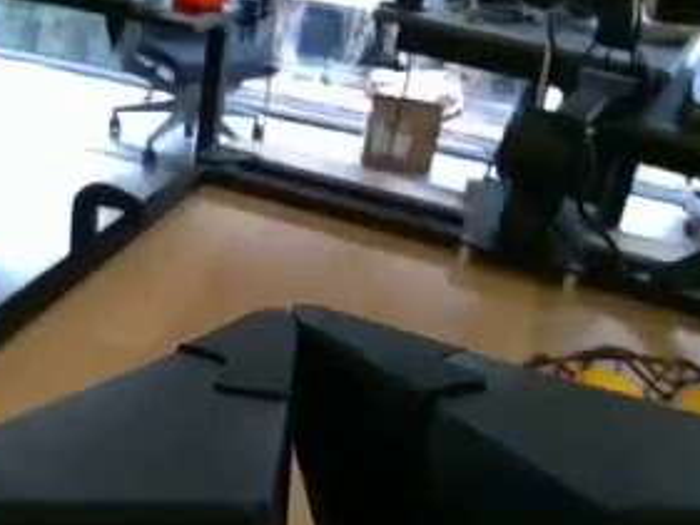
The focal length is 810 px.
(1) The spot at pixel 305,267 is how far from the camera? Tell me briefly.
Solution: 31.5 inches or so.
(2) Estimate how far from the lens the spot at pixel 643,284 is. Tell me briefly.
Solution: Roughly 34.6 inches.
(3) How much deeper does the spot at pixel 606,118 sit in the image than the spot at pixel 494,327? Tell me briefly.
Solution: Just about 9.1 inches.
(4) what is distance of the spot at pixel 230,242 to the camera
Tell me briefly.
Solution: Maybe 32.2 inches.
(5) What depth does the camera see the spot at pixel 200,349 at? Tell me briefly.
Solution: Looks like 3.4 inches.
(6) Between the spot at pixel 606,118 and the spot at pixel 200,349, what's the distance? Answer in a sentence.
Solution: I get 38.8 inches.
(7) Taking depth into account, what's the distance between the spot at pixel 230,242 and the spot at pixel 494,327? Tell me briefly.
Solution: ~10.5 inches
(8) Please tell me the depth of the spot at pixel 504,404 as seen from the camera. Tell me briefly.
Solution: 2.6 inches from the camera.
